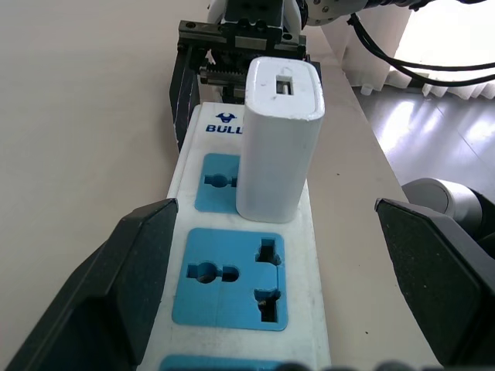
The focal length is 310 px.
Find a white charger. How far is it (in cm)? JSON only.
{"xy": [284, 106], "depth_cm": 8.8}
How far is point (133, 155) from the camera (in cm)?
17.7
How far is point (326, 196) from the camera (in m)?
0.167
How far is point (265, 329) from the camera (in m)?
0.087
